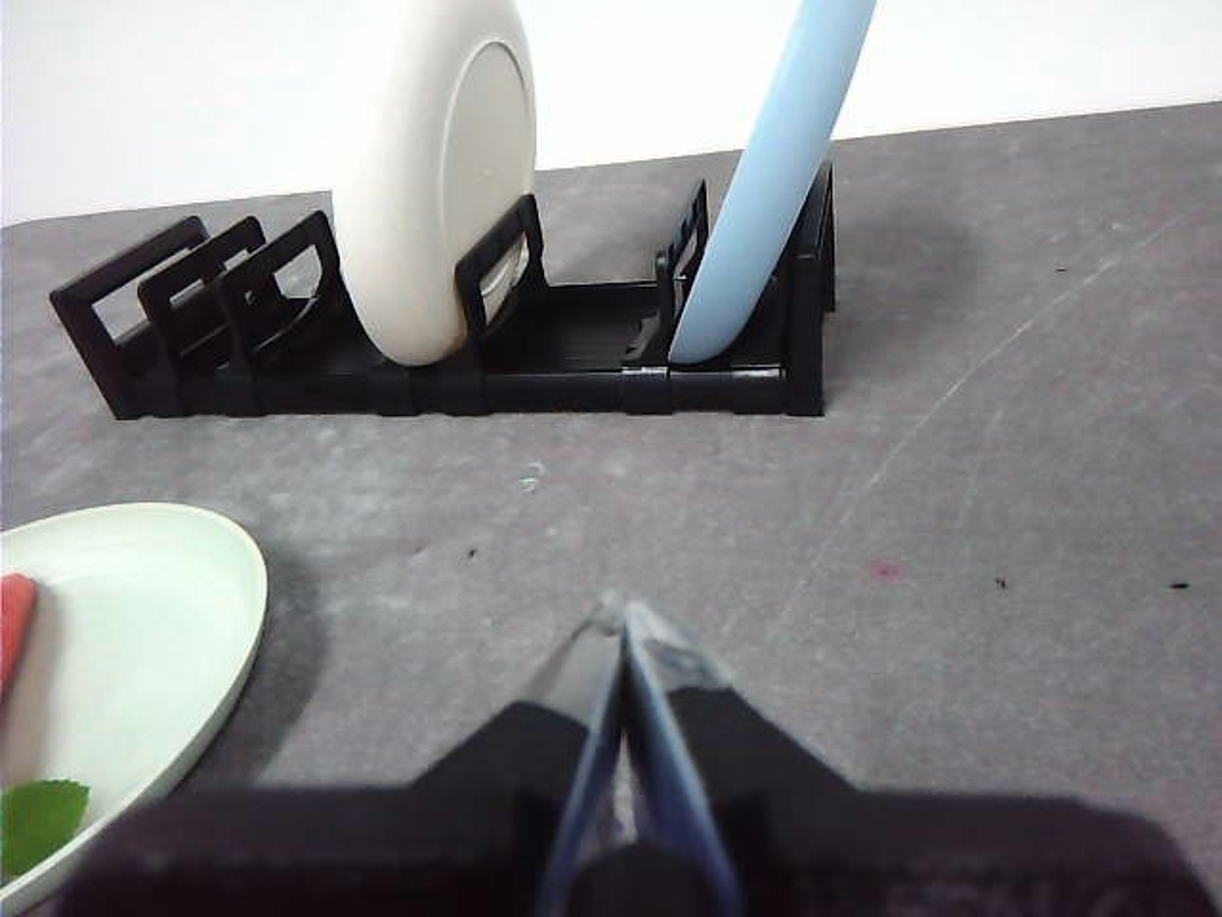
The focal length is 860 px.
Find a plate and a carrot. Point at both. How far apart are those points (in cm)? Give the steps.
Plate: pixel (778, 167), depth ≈ 30.5 cm
Carrot: pixel (20, 597), depth ≈ 34.2 cm
Difference across the image ≈ 33.3 cm
Depth difference = 34.2 - 30.5 = 3.7 cm
Straight-line distance = √(difference across the image² + depth difference²) = √(33.3² + 3.7²) = 33.5 cm
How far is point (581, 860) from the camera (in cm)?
9.1
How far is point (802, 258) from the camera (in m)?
0.361
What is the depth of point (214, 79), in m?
0.789
